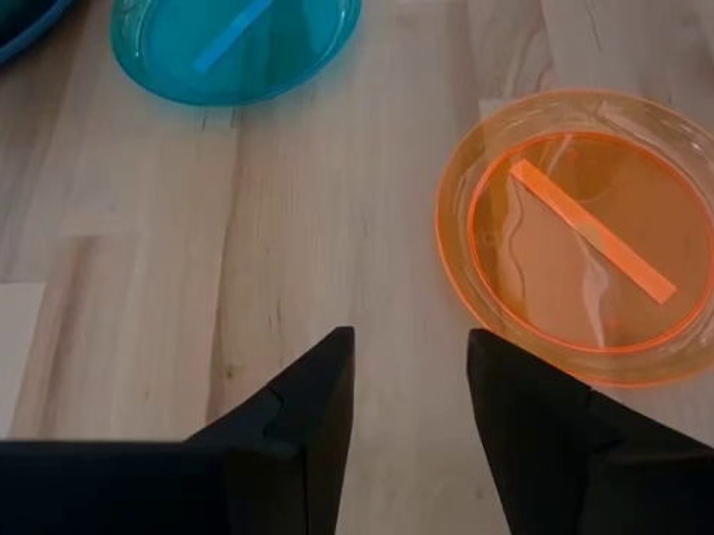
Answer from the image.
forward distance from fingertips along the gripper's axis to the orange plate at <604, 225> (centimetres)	13.8
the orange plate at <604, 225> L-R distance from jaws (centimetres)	right by 10.4
